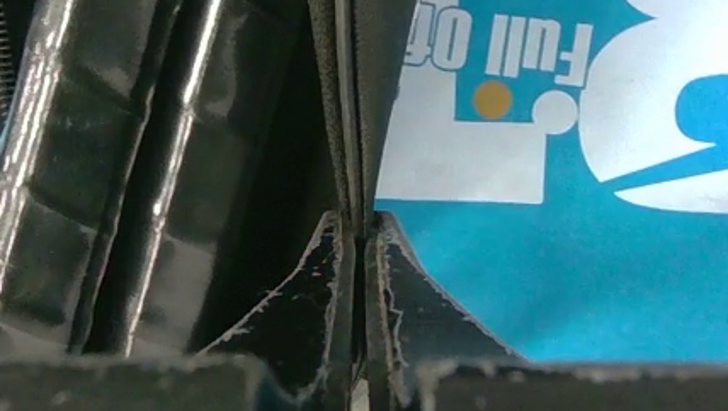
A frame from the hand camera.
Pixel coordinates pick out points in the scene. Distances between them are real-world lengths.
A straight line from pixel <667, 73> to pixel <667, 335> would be 3 inches long.
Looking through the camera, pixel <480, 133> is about 9 inches away.
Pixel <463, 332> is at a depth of 3 inches.
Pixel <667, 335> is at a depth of 9 inches.
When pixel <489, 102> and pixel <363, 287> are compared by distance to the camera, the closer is pixel <363, 287>.
